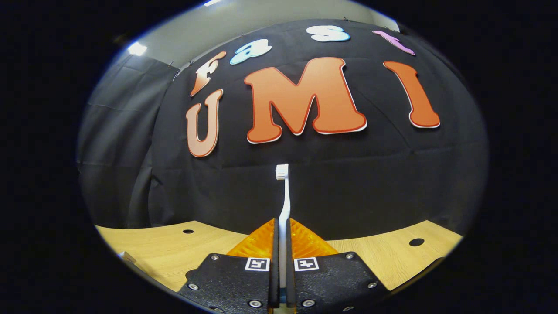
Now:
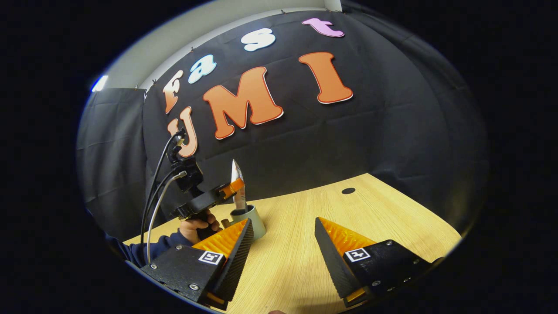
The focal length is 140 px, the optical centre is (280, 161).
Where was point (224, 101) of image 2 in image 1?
[275, 89]
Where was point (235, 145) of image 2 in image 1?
[276, 159]
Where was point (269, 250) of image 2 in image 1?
out of view
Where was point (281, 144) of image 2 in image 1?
[353, 173]
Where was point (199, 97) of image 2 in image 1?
[240, 79]
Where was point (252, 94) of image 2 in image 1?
[323, 88]
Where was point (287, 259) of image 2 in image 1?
out of view
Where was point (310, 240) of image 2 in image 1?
out of view
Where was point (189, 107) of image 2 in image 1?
[221, 90]
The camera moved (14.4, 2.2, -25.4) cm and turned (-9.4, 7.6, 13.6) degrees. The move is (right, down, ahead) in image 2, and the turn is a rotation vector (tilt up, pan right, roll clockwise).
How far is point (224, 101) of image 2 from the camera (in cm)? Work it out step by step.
Same point in image 1: (275, 89)
Lens distortion: too large to triangulate
Depth by eye: about 61.7 cm
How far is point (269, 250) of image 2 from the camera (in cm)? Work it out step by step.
Same point in image 1: out of view, so can't triangulate
Depth by eye: about 28.2 cm
